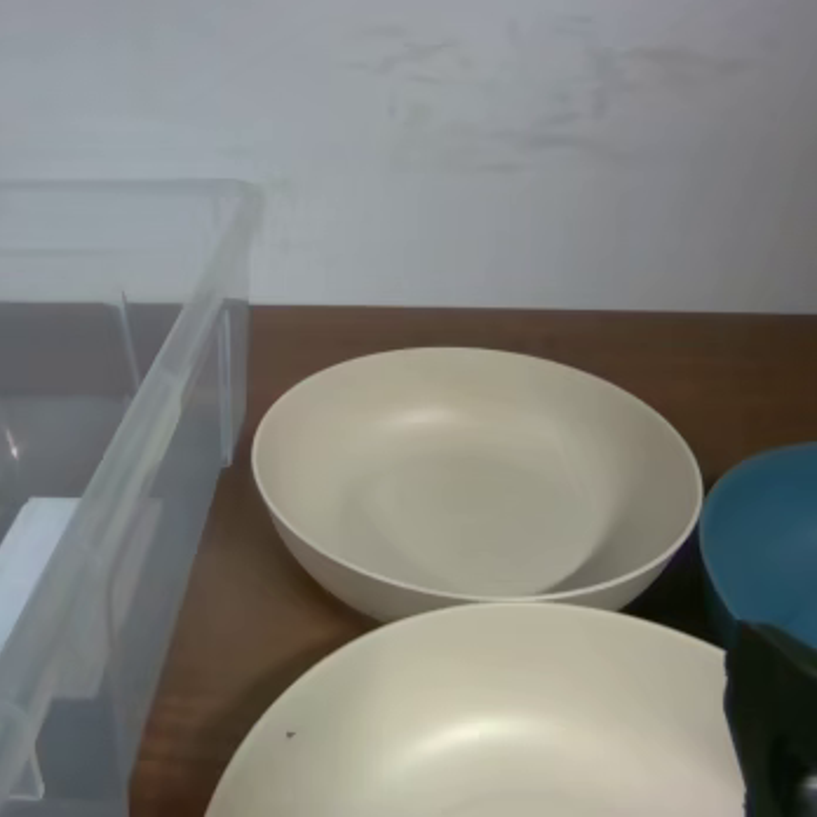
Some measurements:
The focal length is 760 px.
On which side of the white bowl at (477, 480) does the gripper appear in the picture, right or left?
left

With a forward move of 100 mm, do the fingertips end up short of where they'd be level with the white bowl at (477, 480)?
Yes.

